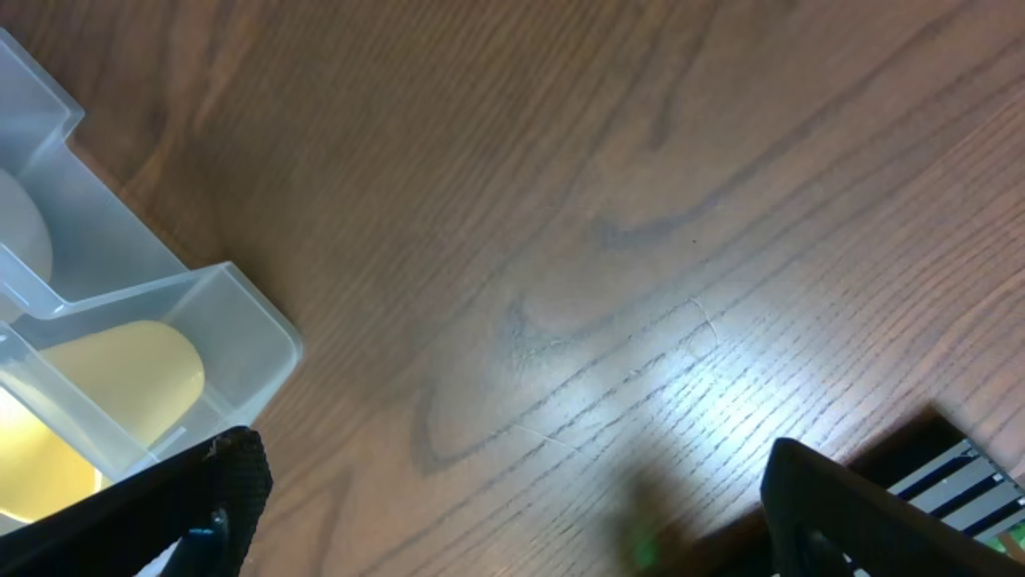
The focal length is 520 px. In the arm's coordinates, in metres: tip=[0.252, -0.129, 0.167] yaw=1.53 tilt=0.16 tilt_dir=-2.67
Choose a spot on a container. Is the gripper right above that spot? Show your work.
Container: pixel (116, 286)
Spot straight below the gripper: (538, 257)
Error right in the picture ≈ -0.241 m
Error up in the picture ≈ -0.023 m
Picture right, in the arm's axes = (cos(yaw), sin(yaw)) = (cos(1.53), sin(1.53)) = (0.041, 0.999)
Picture up, in the arm's axes = (-sin(yaw), cos(yaw)) = (-0.999, 0.041)
Move = error right × picture right + error up × picture up = -0.241 × (0.041, 0.999) + (-0.023) × (-0.999, 0.041) = (0.013, -0.242) m
Target = tip + move = (0.252, -0.129) + (0.013, -0.242) = (0.265, -0.371) m
Length of the move = √(0.013² + (-0.242)²) = 0.242 m
Lined up (within 0.02 m)? 0.242 ≥ 0.02, so no
